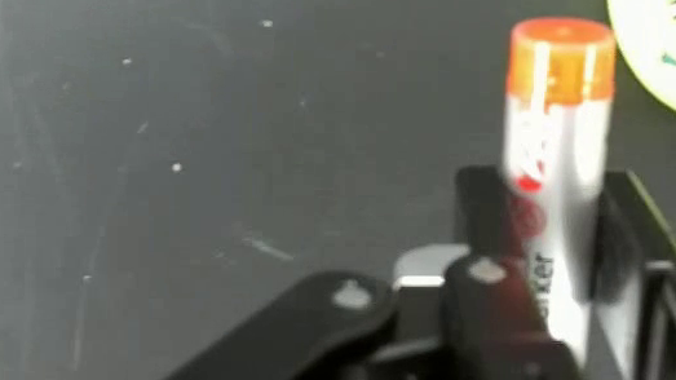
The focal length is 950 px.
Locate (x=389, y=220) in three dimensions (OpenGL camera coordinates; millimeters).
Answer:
(15, -8, -270)

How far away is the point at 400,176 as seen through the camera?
0.270 m

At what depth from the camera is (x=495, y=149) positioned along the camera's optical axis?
27.5cm

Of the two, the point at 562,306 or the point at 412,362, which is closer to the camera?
the point at 412,362

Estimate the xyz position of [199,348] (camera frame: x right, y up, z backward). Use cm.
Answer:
(-3.7, -4.2, -26.0)

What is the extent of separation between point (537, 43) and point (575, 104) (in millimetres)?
12

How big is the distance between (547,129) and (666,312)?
0.123 ft

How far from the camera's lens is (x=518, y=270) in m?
0.130

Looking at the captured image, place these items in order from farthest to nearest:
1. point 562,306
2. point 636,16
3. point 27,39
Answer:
1. point 636,16
2. point 27,39
3. point 562,306

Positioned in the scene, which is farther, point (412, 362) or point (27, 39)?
point (27, 39)

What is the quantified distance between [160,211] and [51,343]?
43 mm

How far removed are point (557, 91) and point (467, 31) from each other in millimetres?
124

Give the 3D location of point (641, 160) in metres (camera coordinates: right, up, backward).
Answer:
(0.093, 0.009, -0.286)

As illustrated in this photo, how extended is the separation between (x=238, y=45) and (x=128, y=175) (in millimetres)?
45

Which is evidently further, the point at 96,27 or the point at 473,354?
the point at 96,27

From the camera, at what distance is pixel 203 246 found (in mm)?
258

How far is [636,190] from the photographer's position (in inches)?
6.18

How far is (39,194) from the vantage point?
0.248 metres

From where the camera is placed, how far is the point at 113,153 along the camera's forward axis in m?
0.251

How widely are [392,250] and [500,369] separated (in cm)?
17.1

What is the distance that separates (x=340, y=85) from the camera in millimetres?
264

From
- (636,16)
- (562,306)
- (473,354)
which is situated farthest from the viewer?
(636,16)

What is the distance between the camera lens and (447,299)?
12.4 cm
